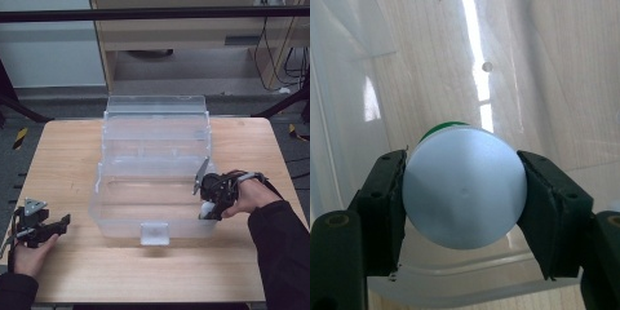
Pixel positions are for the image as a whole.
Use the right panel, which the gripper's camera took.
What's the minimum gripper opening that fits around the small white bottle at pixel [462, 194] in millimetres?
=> 39 mm
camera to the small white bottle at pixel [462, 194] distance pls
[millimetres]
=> 89 mm
